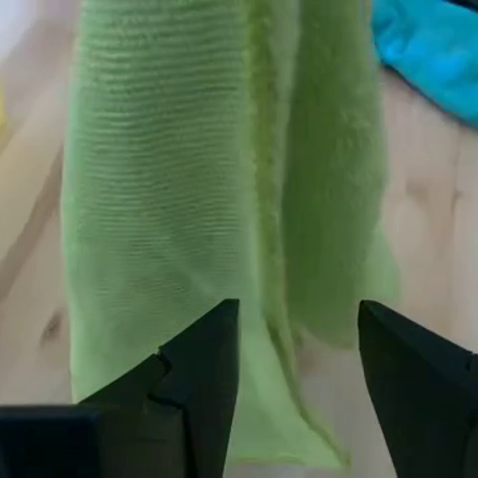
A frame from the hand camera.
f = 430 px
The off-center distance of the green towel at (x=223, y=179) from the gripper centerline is 20 millimetres to the left.
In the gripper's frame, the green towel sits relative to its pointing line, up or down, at 32 millimetres up.
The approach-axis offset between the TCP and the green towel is 18 millimetres.
